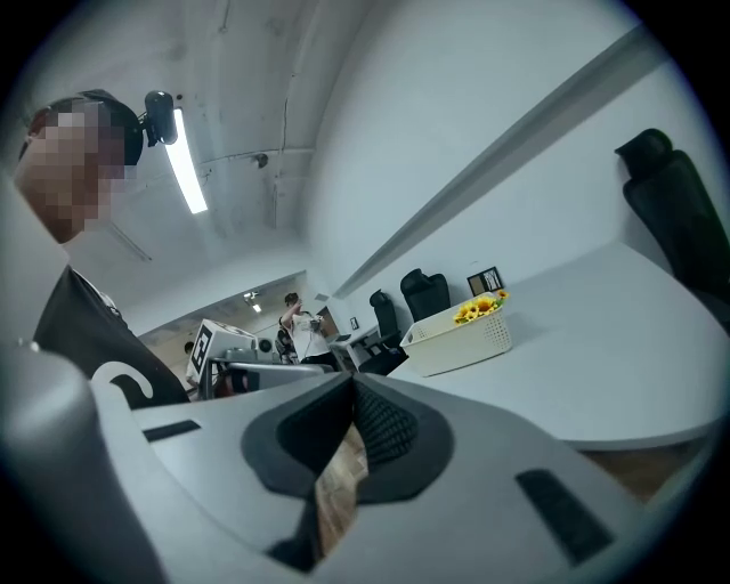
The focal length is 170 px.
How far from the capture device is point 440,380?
460 millimetres

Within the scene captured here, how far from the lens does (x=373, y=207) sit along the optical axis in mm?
1368

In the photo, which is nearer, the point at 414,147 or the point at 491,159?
the point at 491,159

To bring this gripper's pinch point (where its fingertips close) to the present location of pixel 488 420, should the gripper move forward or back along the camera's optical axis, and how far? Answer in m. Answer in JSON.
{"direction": "back", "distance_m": 0.056}

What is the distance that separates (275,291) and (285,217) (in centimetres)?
274.2

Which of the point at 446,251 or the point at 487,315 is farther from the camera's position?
the point at 446,251

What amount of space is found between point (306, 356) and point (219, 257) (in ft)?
6.922

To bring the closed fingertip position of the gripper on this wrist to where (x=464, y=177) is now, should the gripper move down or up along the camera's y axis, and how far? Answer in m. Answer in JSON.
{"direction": "up", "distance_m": 0.734}

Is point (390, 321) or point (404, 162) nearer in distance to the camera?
point (404, 162)

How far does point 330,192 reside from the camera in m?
1.765

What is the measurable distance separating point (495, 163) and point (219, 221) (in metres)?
3.204

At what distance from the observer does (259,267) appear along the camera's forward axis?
2543mm

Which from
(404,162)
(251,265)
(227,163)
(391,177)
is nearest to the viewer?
(404,162)

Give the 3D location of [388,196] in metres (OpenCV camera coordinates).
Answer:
(0.211, -0.728, 1.201)

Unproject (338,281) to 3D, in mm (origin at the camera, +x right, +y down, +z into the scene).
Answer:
(-318, -163, 2428)

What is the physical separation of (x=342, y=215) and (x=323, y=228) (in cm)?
55.4

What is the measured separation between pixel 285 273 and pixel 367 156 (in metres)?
2.141

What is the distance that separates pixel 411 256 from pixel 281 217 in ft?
7.564

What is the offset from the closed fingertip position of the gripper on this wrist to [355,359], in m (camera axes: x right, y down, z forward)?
(-0.057, 0.773, 1.928)

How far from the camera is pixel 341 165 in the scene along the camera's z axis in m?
1.446

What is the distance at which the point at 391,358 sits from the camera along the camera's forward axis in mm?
1601

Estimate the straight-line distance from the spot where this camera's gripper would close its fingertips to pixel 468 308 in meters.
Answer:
0.504

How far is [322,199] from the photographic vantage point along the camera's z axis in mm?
1940

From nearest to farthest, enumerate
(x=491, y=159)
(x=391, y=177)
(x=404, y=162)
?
(x=491, y=159)
(x=404, y=162)
(x=391, y=177)

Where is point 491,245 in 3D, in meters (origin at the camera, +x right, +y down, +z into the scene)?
(0.801, -0.288, 0.892)

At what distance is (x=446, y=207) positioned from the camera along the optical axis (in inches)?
40.21

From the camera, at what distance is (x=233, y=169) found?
145.1cm
